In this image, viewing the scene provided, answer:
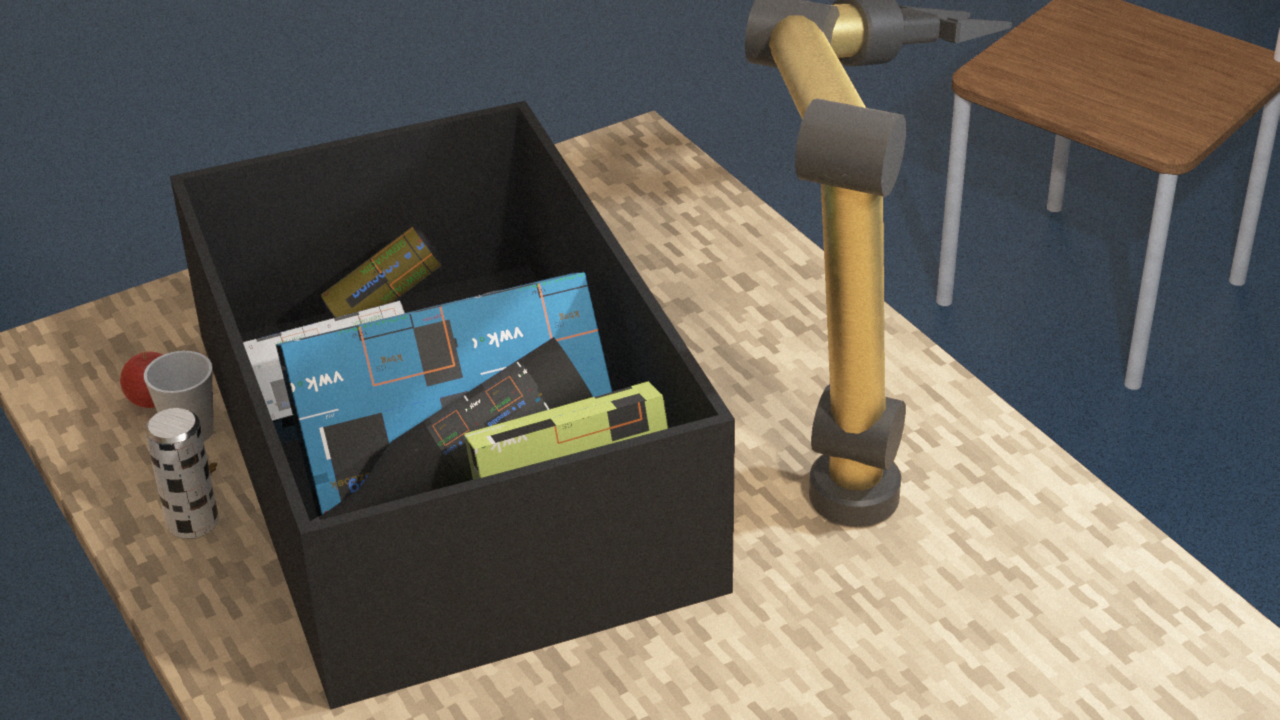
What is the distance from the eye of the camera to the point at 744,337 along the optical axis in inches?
89.33

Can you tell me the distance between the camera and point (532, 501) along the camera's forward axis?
1.784 metres

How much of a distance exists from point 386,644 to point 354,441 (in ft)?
0.784

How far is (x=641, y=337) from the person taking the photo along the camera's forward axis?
2.001 m

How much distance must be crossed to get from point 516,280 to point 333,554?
2.250 ft

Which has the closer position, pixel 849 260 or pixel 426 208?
pixel 849 260

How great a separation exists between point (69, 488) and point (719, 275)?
0.773 m

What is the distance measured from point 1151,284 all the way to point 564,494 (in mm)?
1750

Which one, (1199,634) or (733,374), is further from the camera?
(733,374)

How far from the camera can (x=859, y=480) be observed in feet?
6.575

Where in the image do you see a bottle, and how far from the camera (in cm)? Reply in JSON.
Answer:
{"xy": [444, 430], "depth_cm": 191.8}

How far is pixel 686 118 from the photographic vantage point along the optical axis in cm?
412.4

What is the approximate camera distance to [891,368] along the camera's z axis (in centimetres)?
222.0

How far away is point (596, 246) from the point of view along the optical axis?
2078 mm

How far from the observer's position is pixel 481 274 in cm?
236.3

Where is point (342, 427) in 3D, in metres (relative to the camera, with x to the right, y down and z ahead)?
(-0.291, 0.066, 1.970)

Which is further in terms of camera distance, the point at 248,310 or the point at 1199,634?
the point at 248,310

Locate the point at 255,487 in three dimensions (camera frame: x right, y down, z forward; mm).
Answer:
(-393, 130, 2058)
